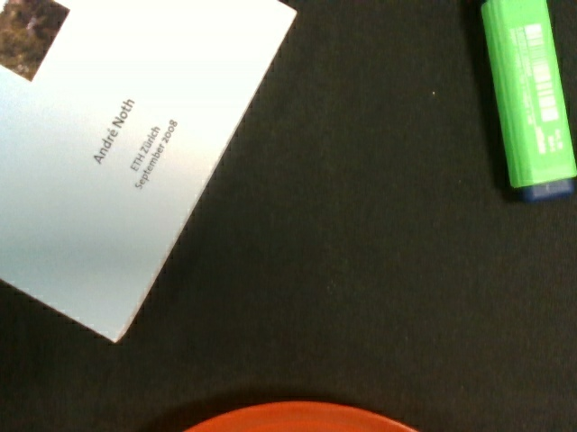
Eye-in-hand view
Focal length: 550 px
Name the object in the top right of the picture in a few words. A green highlighter
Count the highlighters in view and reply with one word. One
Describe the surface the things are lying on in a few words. A plain black surface
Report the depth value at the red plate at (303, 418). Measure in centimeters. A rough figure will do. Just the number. 22
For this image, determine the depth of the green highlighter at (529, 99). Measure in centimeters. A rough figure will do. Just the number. 21
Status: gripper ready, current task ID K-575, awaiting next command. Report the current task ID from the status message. K-575
